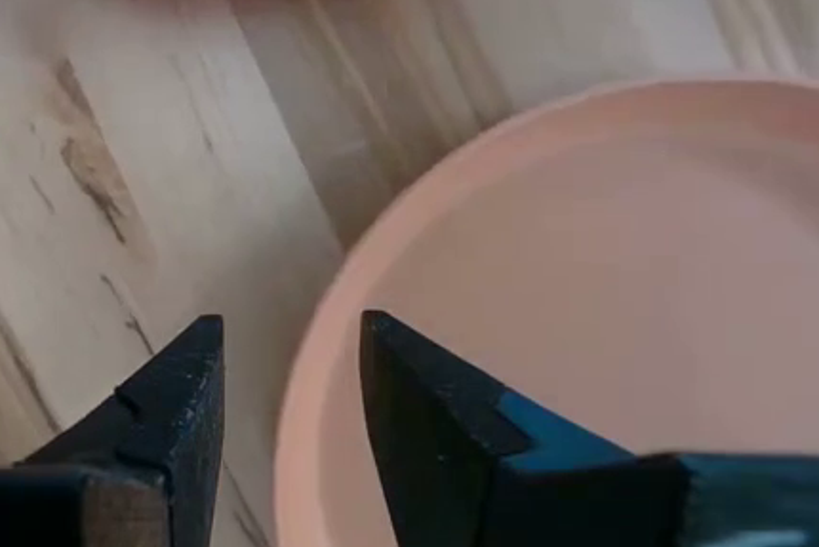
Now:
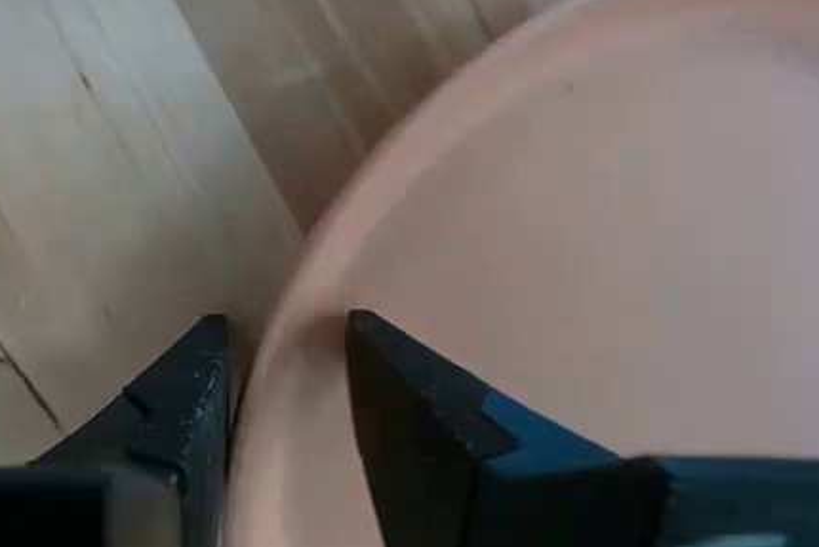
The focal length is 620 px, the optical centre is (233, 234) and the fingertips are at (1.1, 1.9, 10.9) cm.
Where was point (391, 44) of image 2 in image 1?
[413, 130]
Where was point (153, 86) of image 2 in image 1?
[252, 150]
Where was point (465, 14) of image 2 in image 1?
[466, 112]
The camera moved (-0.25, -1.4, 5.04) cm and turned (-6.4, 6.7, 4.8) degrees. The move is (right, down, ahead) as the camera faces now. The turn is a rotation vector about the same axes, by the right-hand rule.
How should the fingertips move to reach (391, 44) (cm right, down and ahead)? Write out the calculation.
In image 1: (413, 130)
Lens distortion: small
With the camera's turn undone = (413, 130) rotated by (6.4, -6.7, -4.8) degrees = (328, 49)
Parallax in x = 328 - 391 = -63 px
Pixels from centre = 328 - 233 = 95 px
Depth = (focal length * move right - pixels from centre * move ahead) / parallax = (620 * (-0.25) - 95 * 5.04) / (-63) = (-155 - 478.8) / (-63) = -633.8 / (-63) = 10.1 cm
Right of the camera = (x - centre x) * depth / focal length = (391 - 233) * 10.1 / 620 = 2.6 cm
Down from the camera = (y - centre y) * depth / focal length = (44 - 234) * 10.1 / 620 = -3.1 cm
From the fingertips = (right, down, depth) - fingertips = (2.6, -3.1, 10.1) - (1.1, 1.9, 10.9) = (1.5, -5.0, -0.8) cm
If I closed now, would that point be between the fingertips? no
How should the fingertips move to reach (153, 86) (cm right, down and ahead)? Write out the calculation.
In image 1: (252, 150)
Lens distortion: small
With the camera's turn undone = (252, 150) rotated by (6.4, -6.7, -4.8) degrees = (169, 79)
Parallax in x = 169 - 153 = 16 px
Pixels from centre = 169 - 233 = -64 px
Depth = (focal length * move right - pixels from centre * move ahead) / parallax = (620 * (-0.25) - (-64) * 5.04) / 16 = (-155 - (-322.56)) / 16 = 167.56 / 16 = 10.5 cm
Right of the camera = (x - centre x) * depth / focal length = (153 - 233) * 10.5 / 620 = -1.4 cm
Down from the camera = (y - centre y) * depth / focal length = (86 - 234) * 10.5 / 620 = -2.5 cm
From the fingertips = (right, down, depth) - fingertips = (-1.4, -2.5, 10.5) - (1.1, 1.9, 10.9) = (-2.5, -4.4, -0.4) cm
If I closed now, would that point be between the fingertips? no
